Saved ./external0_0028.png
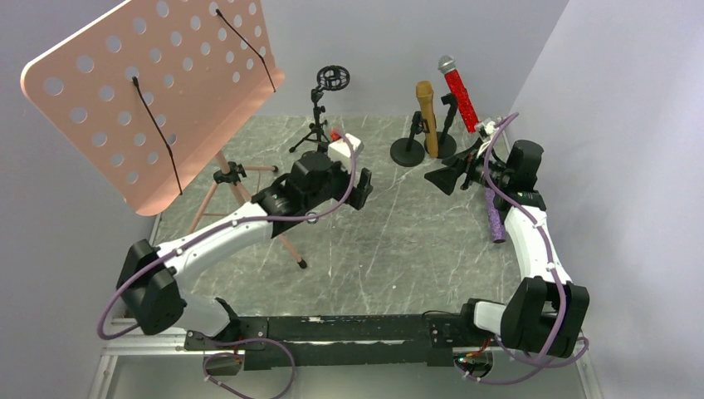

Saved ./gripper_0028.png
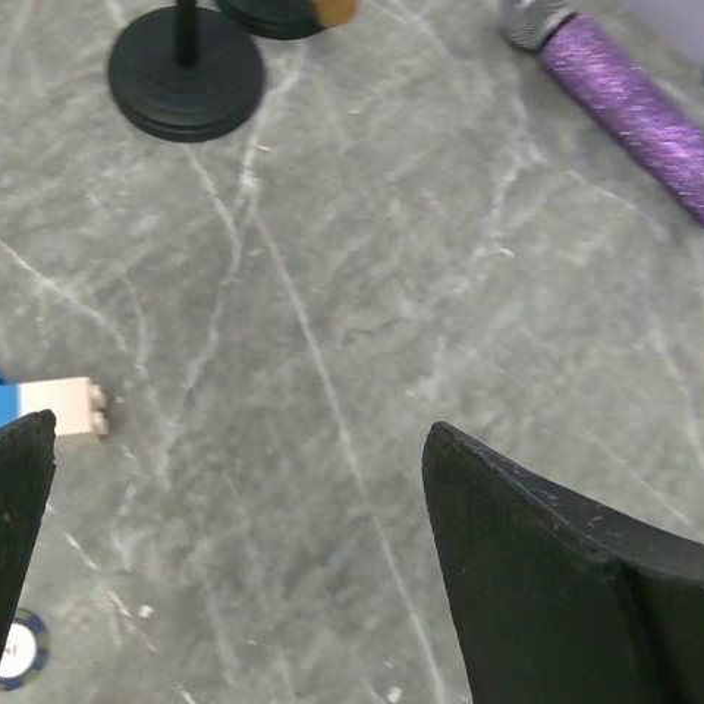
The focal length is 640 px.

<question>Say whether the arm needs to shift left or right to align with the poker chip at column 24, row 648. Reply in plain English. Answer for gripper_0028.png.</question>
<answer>Relative to the end effector, the poker chip at column 24, row 648 falls on the left.</answer>
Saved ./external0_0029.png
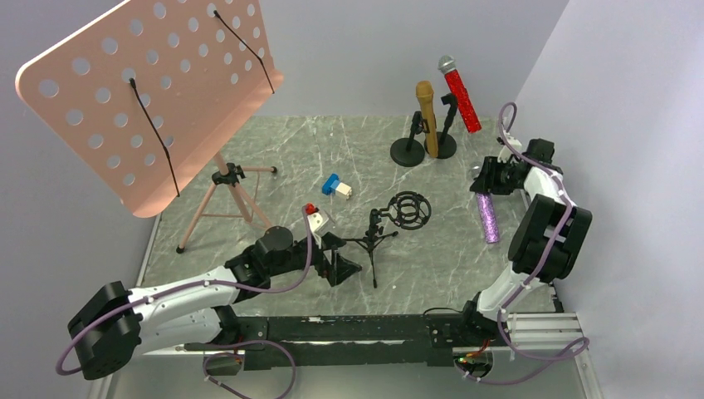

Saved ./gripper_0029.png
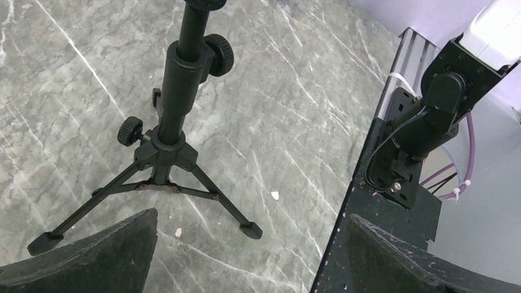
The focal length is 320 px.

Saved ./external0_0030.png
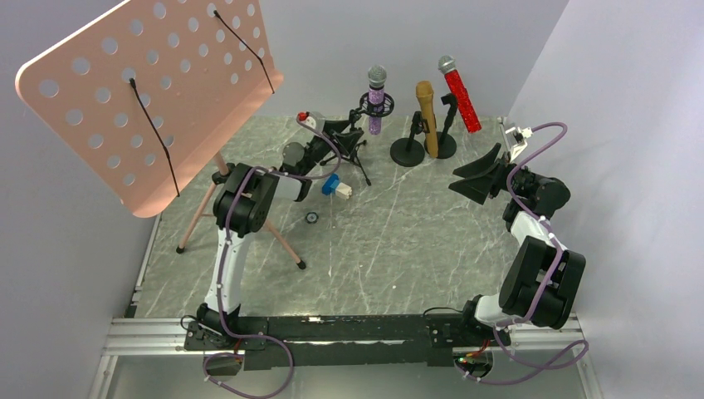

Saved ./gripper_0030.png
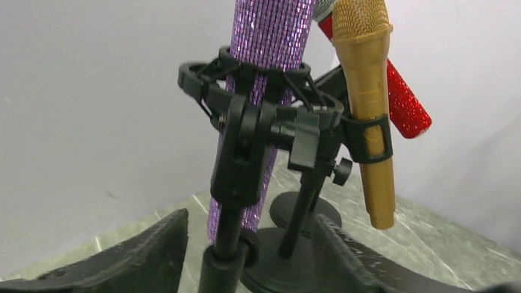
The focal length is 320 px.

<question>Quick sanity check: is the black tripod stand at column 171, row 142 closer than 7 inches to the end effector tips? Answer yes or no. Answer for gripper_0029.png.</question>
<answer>Yes</answer>
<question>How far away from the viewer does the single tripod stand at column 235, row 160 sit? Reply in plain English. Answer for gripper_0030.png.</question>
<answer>The range from the camera to the single tripod stand at column 235, row 160 is 4.6 inches.</answer>
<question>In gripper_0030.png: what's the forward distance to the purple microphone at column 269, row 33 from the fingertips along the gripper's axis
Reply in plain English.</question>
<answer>The approach-axis offset between the TCP and the purple microphone at column 269, row 33 is 3.1 inches.</answer>
